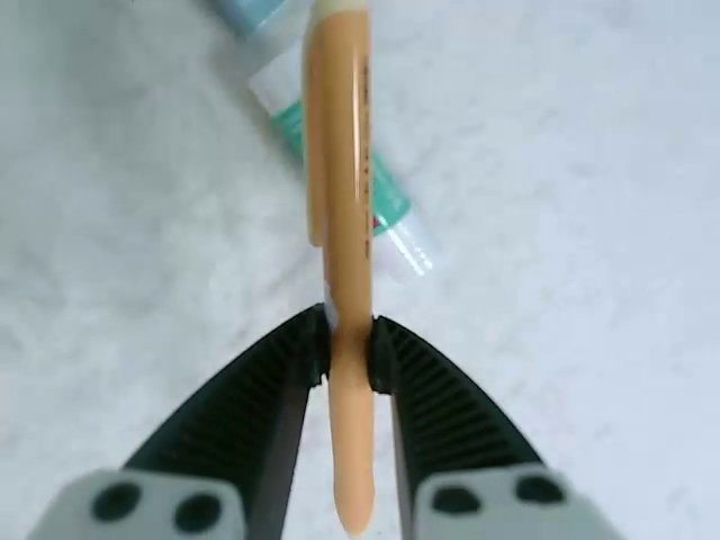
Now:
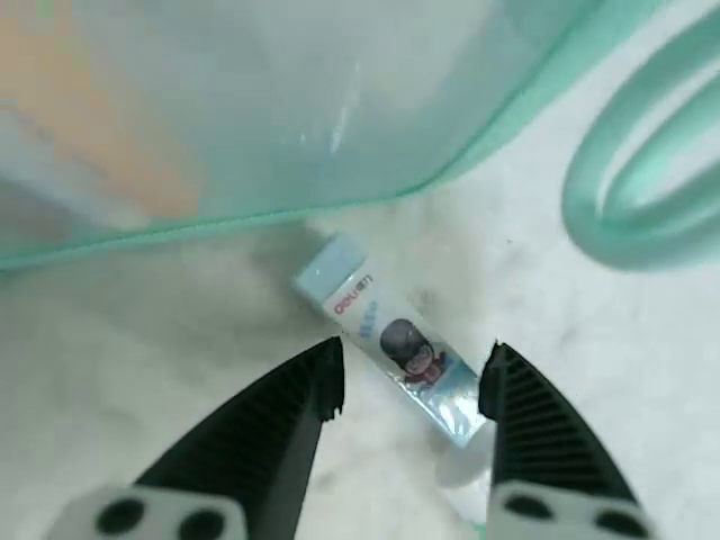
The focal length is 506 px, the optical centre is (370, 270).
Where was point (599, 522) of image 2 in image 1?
on the gripper
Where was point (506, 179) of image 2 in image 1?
out of view
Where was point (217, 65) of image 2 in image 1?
out of view
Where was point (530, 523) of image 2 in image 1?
on the gripper
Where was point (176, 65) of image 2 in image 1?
out of view
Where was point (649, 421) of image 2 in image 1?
[475, 139]
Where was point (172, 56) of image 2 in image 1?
out of view
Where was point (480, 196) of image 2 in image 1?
out of view
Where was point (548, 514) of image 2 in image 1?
on the gripper
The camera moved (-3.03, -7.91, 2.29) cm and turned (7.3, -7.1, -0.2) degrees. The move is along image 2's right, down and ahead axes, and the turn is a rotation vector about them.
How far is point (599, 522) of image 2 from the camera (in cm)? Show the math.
Match in image 1: it moves with the camera, so can't triangulate
Depth ≈ 7.6 cm
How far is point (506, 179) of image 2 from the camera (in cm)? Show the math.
Match in image 1: out of view, so can't triangulate
Depth ≈ 16.1 cm
